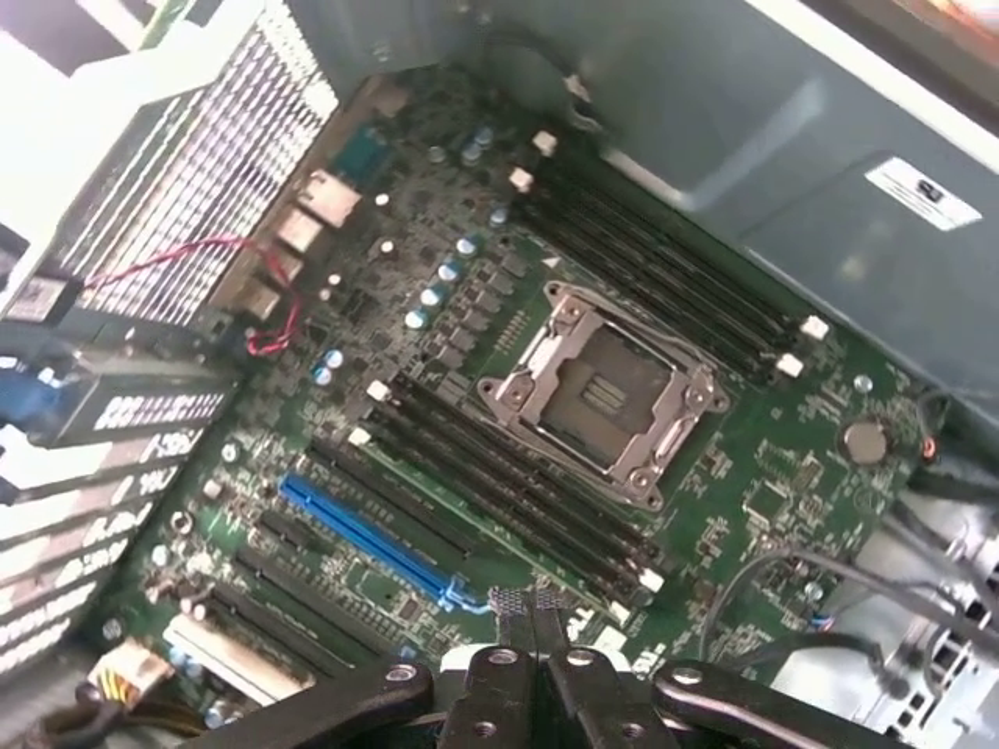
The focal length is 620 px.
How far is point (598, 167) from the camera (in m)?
0.294
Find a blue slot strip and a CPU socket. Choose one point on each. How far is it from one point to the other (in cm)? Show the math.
Blue slot strip: pixel (372, 543), depth ≈ 28.2 cm
CPU socket: pixel (603, 392), depth ≈ 29.1 cm
Difference across the image ≈ 12.8 cm
Depth difference = 29.1 − 28.2 = 0.9 cm
Total distance = √(difference across the image² + depth difference²) = √(12.8² + 0.9²) = 12.8 cm
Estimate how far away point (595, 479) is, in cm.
28.6
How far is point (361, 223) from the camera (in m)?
0.291
